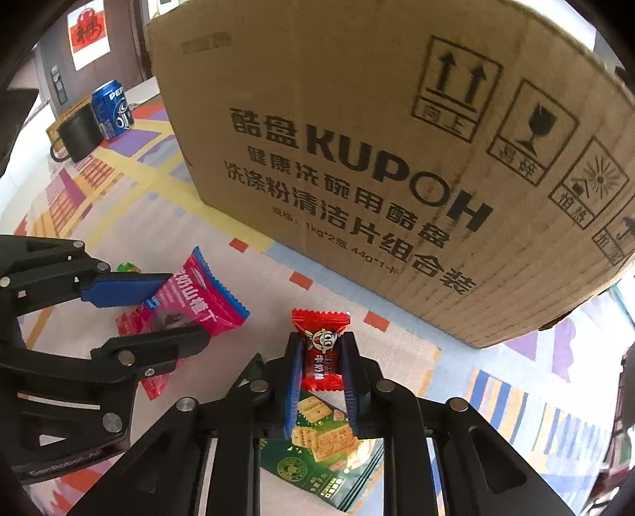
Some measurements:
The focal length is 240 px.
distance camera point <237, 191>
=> I'd estimate 0.131 m.
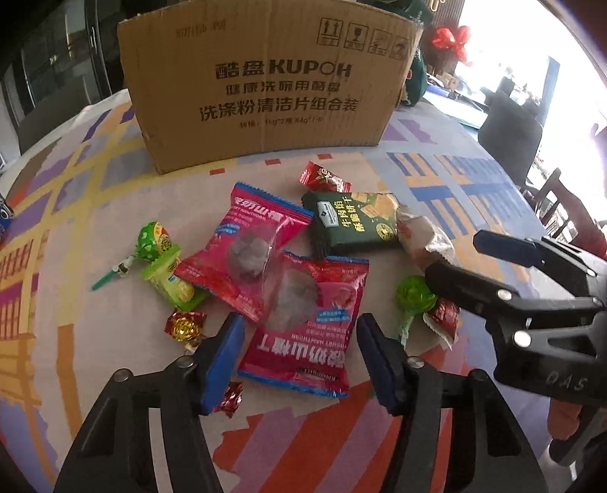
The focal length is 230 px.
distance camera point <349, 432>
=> I'd estimate 0.100 m.
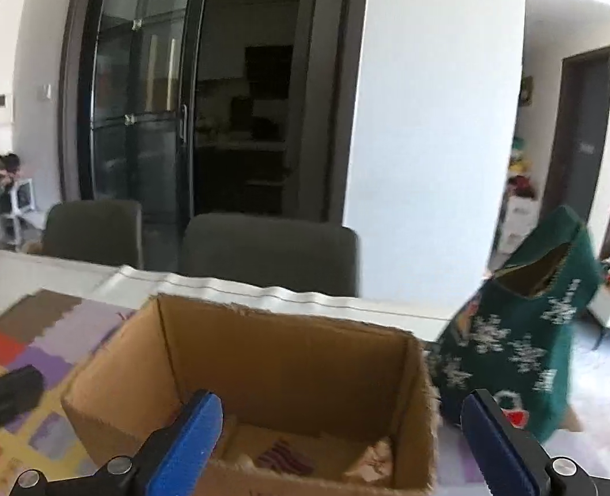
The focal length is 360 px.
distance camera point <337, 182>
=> I'd estimate 1.328 m.
